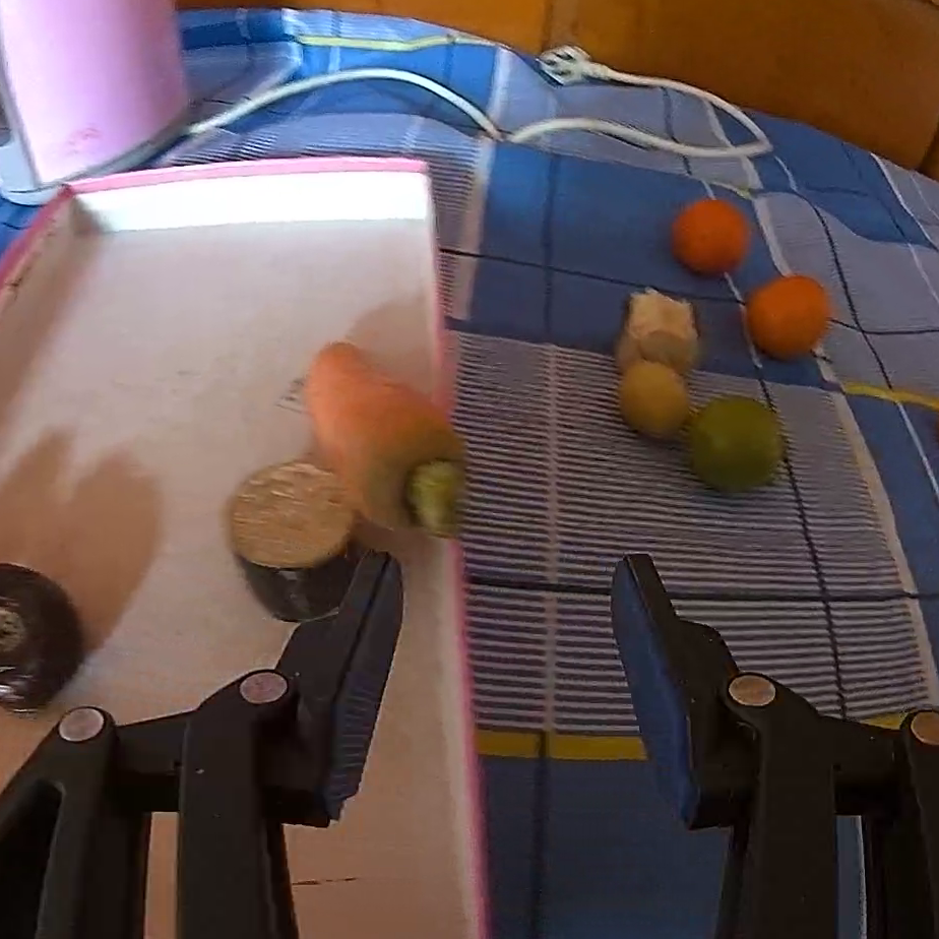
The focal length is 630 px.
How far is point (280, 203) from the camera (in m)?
0.266
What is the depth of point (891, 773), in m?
0.060
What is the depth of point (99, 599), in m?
0.146
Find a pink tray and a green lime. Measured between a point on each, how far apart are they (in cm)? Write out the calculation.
Pink tray: at (122, 372), depth: about 20.3 cm
Green lime: at (738, 446), depth: about 19.4 cm
Difference across the image: about 22.1 cm
Depth difference = 20.3 - 19.4 = 0.9 cm
Total distance = sqrt(difference across the image^2 + depth difference^2) = sqrt(22.1^2 + 0.9^2) = 22.1 cm
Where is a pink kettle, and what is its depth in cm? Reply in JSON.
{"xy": [54, 106], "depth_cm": 24.1}
